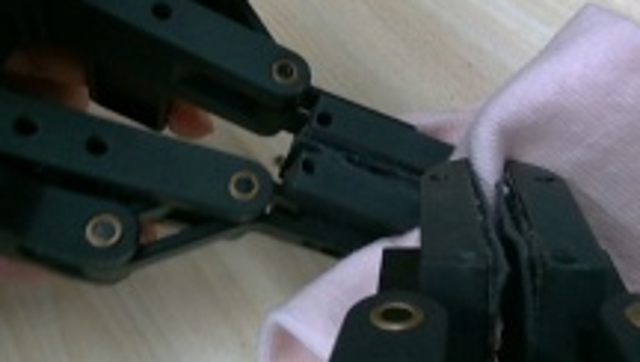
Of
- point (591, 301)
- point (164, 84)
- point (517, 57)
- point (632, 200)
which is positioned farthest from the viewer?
point (517, 57)

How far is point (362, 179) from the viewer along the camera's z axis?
4.66 inches

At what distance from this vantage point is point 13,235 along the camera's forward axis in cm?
10.7

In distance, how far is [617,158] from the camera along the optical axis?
0.09m

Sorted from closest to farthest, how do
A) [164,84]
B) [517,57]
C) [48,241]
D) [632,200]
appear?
[632,200]
[48,241]
[164,84]
[517,57]

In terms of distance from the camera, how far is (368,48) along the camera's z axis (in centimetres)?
17.9

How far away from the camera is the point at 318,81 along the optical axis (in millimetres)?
182

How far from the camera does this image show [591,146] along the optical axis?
0.284 ft

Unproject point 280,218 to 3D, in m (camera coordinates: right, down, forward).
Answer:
(-0.007, 0.007, 0.126)

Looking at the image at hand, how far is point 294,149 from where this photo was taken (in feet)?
0.42

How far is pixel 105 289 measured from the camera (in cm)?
18.2

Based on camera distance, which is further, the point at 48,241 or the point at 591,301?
the point at 48,241

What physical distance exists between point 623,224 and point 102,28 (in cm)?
9.7

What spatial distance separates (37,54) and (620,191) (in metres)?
0.11

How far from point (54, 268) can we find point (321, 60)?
0.10 meters

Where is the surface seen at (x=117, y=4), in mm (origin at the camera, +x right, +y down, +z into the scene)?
(-35, -31, 121)

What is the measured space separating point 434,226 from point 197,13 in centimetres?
6.9

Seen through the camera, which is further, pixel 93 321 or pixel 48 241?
pixel 93 321

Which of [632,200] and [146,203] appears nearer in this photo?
[632,200]

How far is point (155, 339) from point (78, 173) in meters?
0.07

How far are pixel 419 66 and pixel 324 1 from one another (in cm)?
4.0

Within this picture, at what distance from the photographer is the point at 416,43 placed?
0.17m

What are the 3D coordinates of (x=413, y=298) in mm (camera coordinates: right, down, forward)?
(10, 13, 70)
